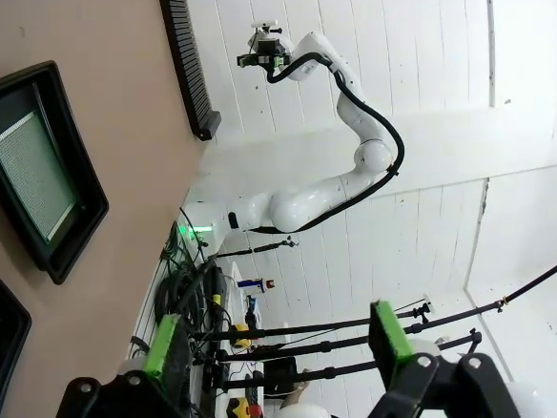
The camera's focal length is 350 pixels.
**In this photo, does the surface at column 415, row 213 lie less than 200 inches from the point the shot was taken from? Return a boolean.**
true

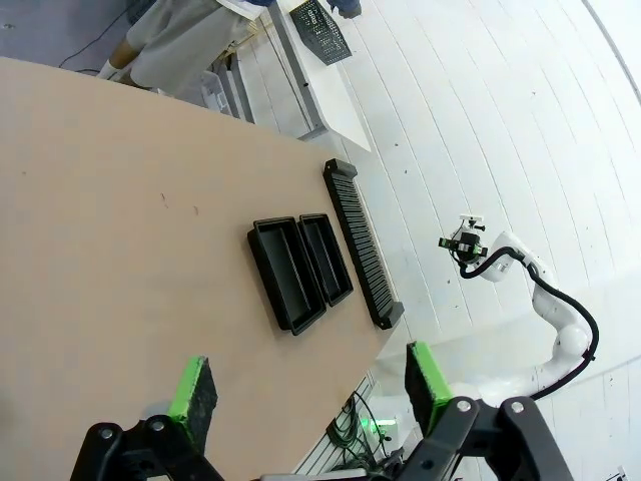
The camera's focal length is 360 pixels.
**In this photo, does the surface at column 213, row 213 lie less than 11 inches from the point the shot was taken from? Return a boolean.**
false

